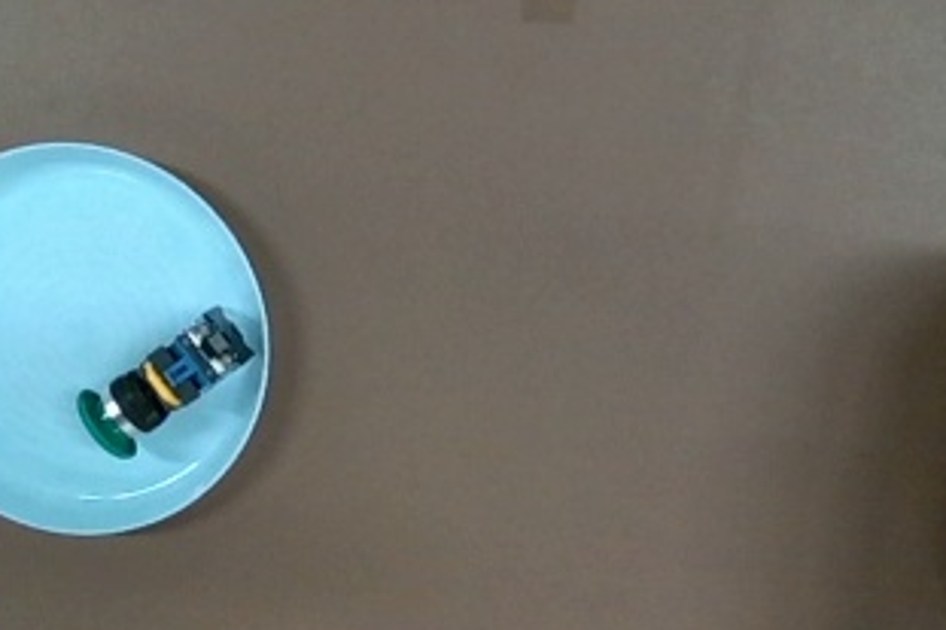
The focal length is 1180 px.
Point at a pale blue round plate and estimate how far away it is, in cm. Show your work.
Pixel: (62, 257)
Edges: (76, 144), (76, 534)
Size in pixels = 534 − 144 = 390 px
True size ≈ 18.5 cm
Distance from the camera = focal length × true size ÷ size in pixels = 1180 × 18.5 ÷ 390 = 56.0 cm
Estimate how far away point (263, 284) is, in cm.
56.1
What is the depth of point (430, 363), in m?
0.563
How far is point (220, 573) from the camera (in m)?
0.587
